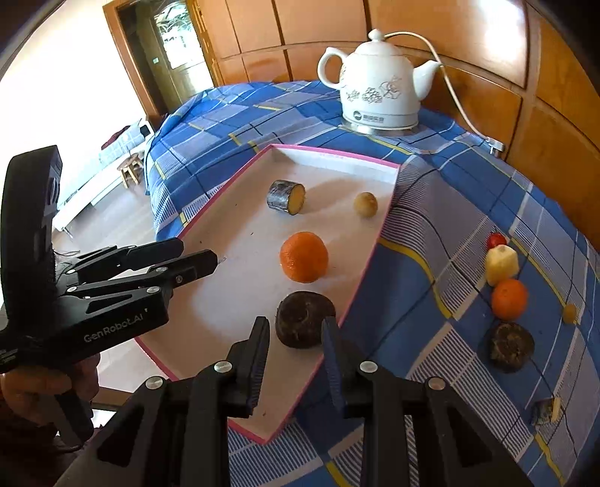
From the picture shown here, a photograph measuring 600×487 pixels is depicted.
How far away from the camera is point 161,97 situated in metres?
2.668

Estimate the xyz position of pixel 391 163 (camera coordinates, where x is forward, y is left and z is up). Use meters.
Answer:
(0.236, -0.113, 0.115)

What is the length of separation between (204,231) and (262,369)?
0.211 meters

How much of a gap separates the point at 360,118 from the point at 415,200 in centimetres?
21.5

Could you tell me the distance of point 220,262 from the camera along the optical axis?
0.233 metres

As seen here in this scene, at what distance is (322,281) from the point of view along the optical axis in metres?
0.201

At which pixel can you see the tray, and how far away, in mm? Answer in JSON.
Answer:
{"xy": [240, 232], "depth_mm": 252}

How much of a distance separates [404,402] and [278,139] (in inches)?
15.89

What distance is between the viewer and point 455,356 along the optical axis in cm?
14.5

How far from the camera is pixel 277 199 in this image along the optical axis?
0.232 m

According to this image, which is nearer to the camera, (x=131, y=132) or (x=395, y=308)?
(x=395, y=308)

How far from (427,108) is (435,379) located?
1.831 ft

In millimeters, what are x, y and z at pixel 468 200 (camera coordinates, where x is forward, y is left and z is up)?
(227, -222, 79)

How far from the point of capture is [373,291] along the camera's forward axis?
182mm

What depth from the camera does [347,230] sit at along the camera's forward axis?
22.7 cm

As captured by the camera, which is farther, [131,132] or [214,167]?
[131,132]

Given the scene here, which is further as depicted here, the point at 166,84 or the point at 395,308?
the point at 166,84

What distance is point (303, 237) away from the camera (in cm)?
18.2
